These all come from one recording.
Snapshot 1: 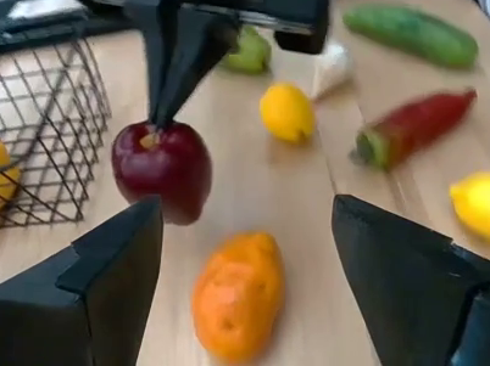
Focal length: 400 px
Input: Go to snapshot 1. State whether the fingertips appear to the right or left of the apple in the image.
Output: Right
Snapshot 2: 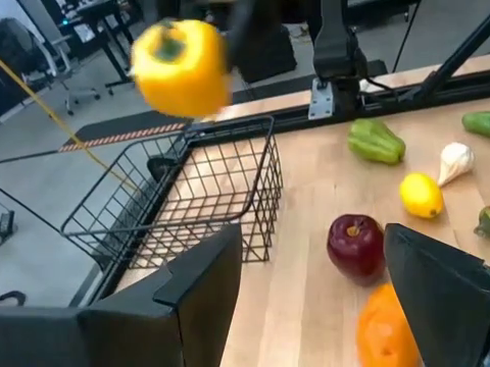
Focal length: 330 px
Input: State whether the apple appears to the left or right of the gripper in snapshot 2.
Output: Right
